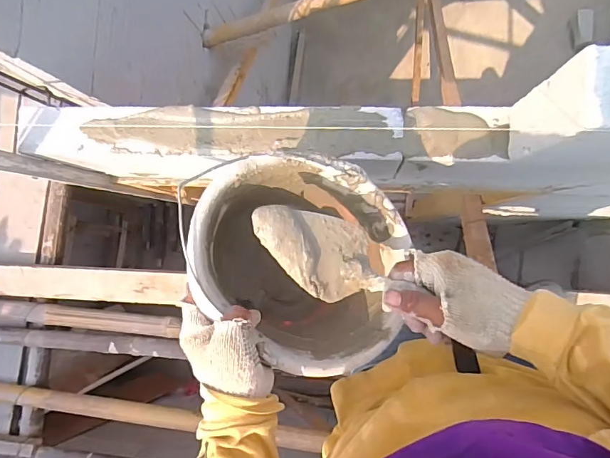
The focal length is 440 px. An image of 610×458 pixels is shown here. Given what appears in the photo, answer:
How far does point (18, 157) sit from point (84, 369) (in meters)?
1.968

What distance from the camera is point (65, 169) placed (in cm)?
77.7

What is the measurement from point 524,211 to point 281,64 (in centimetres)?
174.0

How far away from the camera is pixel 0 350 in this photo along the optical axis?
140.9cm

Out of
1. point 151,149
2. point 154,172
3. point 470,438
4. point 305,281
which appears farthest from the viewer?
point 154,172

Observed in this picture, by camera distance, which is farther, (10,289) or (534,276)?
(534,276)

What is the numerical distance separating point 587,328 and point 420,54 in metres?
2.539

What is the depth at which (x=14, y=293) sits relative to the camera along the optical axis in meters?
1.375

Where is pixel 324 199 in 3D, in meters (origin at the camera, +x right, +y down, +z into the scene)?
(0.026, -0.039, 0.586)

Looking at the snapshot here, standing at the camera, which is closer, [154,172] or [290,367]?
[290,367]

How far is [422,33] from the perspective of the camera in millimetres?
2616

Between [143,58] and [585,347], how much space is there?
1055mm

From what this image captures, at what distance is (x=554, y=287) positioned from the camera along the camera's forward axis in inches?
49.26

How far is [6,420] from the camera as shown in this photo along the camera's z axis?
1.420 meters

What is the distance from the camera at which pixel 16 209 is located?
141.7cm

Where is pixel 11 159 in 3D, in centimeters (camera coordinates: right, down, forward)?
(-44.7, -10.6, 65.5)

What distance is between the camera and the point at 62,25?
76.7 cm

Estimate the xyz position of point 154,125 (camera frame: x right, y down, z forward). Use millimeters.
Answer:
(-223, -154, 649)

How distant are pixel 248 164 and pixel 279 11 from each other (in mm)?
1136

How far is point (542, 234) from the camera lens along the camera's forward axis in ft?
6.621

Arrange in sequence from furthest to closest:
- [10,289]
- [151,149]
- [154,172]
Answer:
[10,289] > [154,172] > [151,149]

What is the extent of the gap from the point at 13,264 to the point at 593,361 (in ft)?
5.209

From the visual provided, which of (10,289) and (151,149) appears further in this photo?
(10,289)
